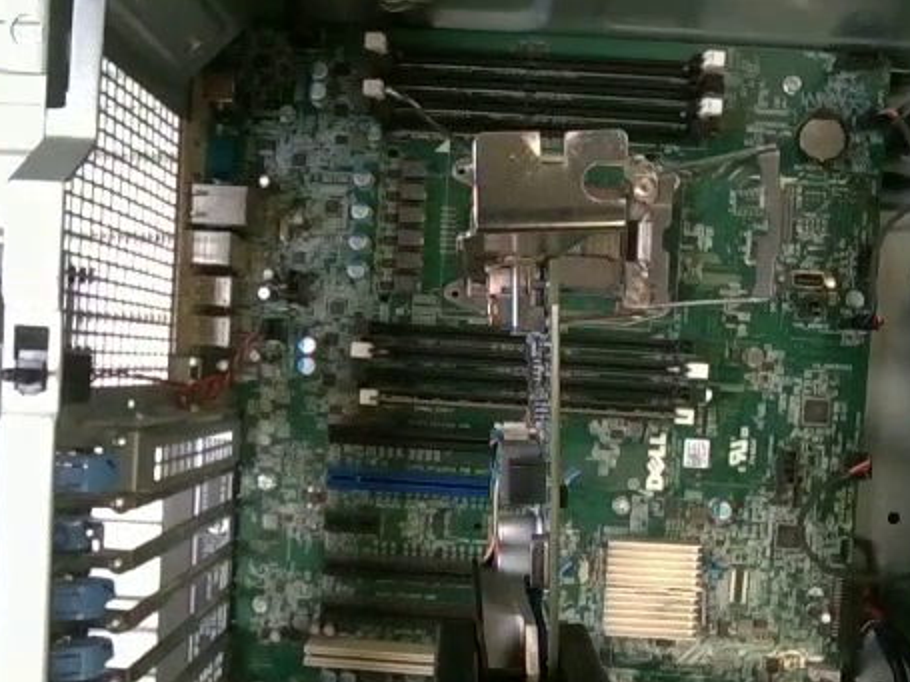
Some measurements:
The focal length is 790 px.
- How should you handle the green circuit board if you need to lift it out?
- Hold it by its edges, with the power off and static discharged, and avoid pressing on its components.
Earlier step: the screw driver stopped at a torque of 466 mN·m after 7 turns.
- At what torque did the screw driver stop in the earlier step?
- 466 mN·m
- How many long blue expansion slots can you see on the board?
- One blue slot
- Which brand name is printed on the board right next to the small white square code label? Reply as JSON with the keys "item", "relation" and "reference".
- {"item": "DELL logo", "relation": "next to", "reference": "white square code label"}
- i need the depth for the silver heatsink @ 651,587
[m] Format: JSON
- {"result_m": 0.353}
